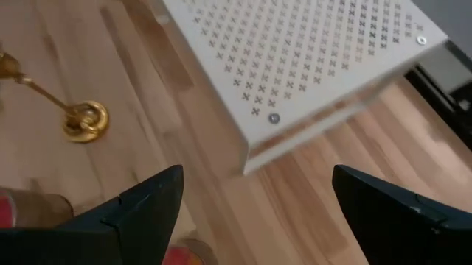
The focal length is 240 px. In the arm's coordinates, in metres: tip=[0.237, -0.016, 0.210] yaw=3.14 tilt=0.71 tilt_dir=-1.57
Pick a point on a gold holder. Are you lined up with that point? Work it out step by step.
Gold holder: pixel (85, 117)
Going straight down, the gripper lands at: (250, 204)
Error right in the picture ≈ -0.238 m
Error up in the picture ≈ 0.119 m
Picture right, in the arm's axes = (cos(yaw), sin(yaw)) = (cos(3.14), sin(3.14)) = (-1.000, 0.002)
Picture up, in the arm's axes = (-sin(yaw), cos(yaw)) = (-0.002, -1.000)
Move = error right × picture right + error up × picture up = -0.238 × (-1.000, 0.002) + 0.119 × (-0.002, -1.000) = (0.238, -0.119) m
Target = tip + move = (0.237, -0.016) + (0.238, -0.119) = (0.475, -0.135) m
Length of the move = √(0.238² + (-0.119)²) = 0.266 m
Lined up (within 0.02 m)? 0.266 ≥ 0.02, so no
